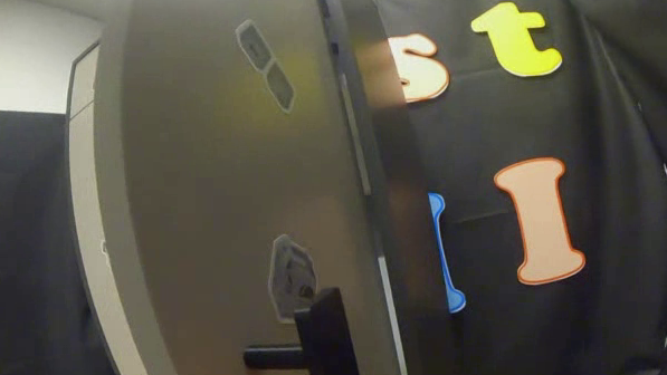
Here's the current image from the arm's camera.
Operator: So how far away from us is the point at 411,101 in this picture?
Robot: Its depth is about 0.323 meters.
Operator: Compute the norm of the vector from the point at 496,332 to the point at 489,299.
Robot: Around 0.035 meters.
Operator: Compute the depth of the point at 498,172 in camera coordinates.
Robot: 0.293 meters from the camera.
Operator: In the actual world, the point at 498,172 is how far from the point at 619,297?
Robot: I get 0.177 meters.
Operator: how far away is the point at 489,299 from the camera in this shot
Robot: 0.274 meters, roughly.
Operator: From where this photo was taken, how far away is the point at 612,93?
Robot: 0.267 meters.
